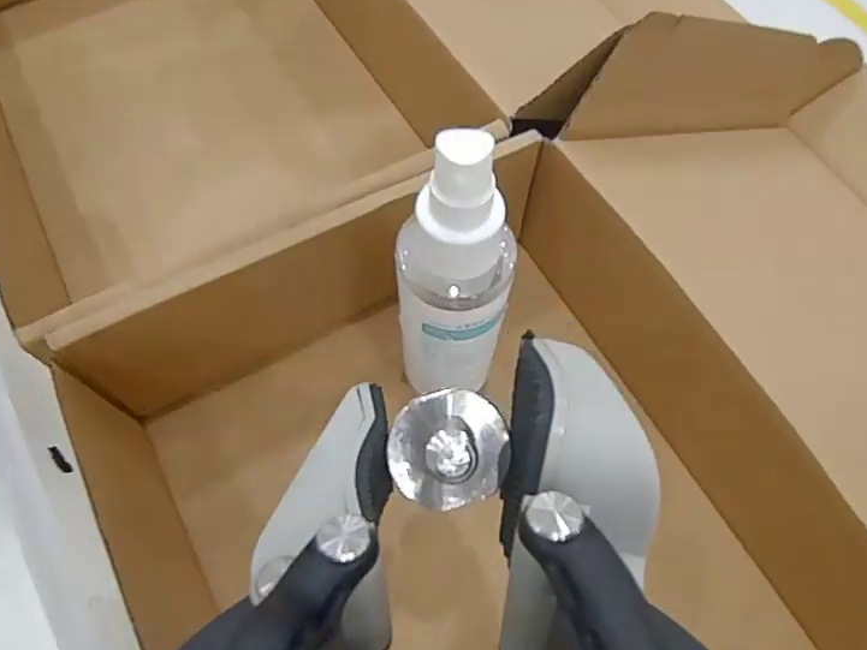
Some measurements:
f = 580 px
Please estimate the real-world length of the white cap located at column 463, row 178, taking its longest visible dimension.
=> About 1.3 in
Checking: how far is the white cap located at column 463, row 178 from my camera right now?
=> About 5.8 in
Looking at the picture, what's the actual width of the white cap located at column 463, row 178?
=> About 0.8 in
